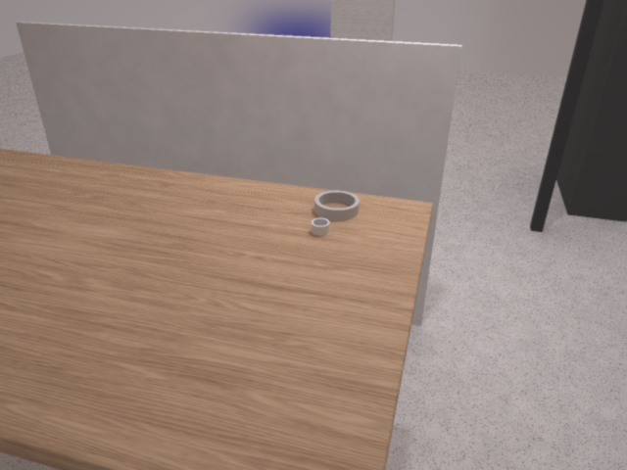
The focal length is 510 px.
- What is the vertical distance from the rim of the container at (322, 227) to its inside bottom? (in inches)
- 0.6 inches
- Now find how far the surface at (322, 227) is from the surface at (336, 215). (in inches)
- 2.6 inches
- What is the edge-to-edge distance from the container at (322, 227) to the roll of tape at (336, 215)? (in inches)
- 1.2 inches
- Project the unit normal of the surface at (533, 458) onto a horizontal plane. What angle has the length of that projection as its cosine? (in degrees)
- 90°
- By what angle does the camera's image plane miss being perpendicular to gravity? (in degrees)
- 60°
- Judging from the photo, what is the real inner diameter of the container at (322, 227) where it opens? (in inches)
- 1.1 inches
